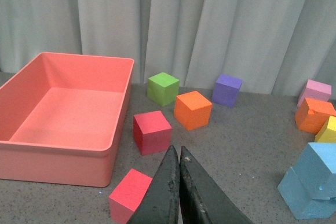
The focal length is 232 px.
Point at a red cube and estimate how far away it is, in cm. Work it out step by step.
Pixel: (131, 192)
Edges: (111, 218), (142, 173)
Size in the image = sqrt((142 - 111)^2 + (218 - 173)^2) = 55 px
Real size: about 8.0 cm
Distance from the camera = focal length * real size / size in the image = 232 * 8.0 / 55 = 33.7 cm
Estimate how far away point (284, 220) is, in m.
0.368
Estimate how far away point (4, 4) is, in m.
0.628
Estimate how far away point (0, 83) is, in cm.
68.1
